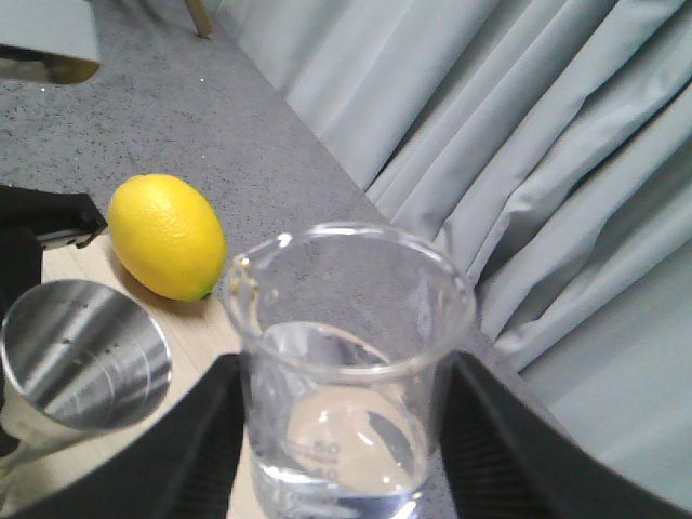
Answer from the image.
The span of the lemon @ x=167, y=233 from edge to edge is 8.0 centimetres.
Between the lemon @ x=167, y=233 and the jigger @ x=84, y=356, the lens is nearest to the jigger.
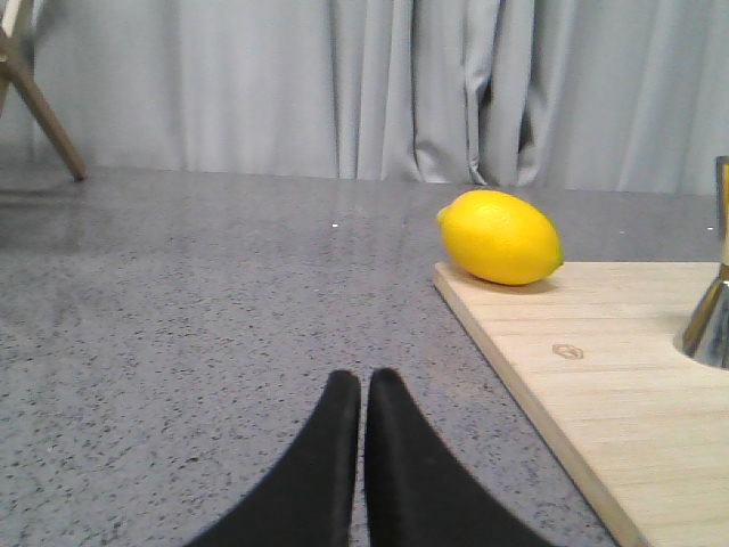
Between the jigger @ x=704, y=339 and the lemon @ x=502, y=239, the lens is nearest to the jigger.
